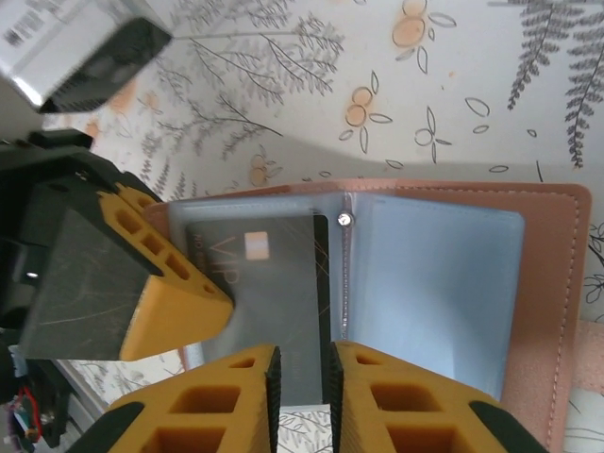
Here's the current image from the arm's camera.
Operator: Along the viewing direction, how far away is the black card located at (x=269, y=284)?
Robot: about 14.5 centimeters
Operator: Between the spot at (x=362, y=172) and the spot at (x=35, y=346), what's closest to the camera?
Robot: the spot at (x=35, y=346)
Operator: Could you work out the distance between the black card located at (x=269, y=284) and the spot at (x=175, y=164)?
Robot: about 12.7 centimeters
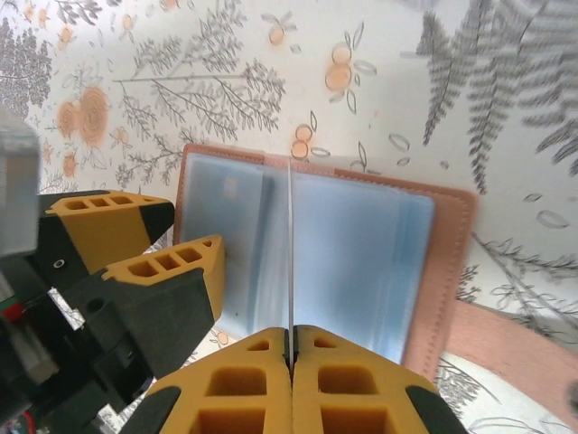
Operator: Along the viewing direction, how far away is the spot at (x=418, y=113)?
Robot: about 14.0 centimeters
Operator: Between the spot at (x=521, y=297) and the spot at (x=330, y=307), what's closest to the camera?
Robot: the spot at (x=521, y=297)
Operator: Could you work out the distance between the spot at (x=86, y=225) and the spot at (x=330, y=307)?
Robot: about 12.9 centimeters
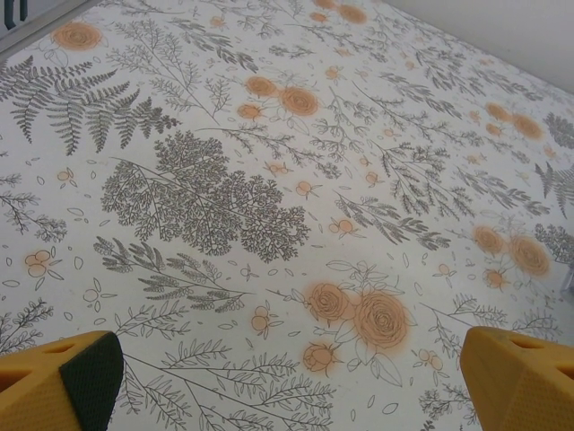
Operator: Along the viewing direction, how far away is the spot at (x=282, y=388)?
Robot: about 21.9 centimeters
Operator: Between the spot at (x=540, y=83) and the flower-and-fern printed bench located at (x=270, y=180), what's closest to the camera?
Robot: the flower-and-fern printed bench located at (x=270, y=180)
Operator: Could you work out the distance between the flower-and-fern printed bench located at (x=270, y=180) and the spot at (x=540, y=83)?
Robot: about 44.9 centimeters
